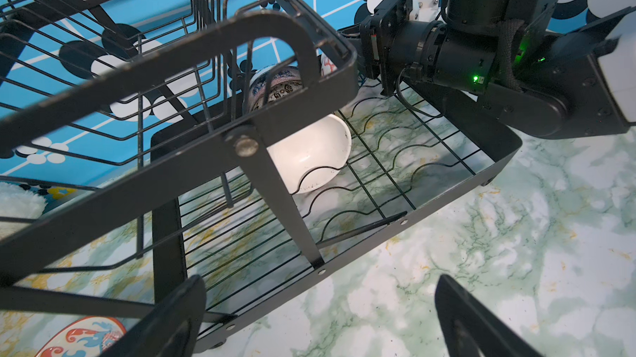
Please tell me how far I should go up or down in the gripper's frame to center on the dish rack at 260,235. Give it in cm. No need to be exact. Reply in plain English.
The up/down offset of the dish rack at 260,235 from the tool axis, in the tool frame, is 15 centimetres down.
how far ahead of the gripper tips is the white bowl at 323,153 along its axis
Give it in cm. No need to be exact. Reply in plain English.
The fingertips would come level with the white bowl at 323,153 after a forward move of 24 centimetres.
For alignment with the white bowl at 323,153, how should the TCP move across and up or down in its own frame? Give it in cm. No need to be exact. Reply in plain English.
To line the gripper up with the white bowl at 323,153 in its own frame, it should move 1 centimetre right and 6 centimetres down.
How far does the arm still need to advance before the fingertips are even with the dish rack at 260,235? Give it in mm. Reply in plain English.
Moving straight along its axis, the tool tip reaches the level of the dish rack at 260,235 after 178 millimetres.
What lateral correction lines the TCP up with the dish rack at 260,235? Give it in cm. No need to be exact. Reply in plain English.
Relative to the jaws, the side-to-side position of the dish rack at 260,235 is 7 centimetres left.
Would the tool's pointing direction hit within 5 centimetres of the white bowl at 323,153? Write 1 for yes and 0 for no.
0
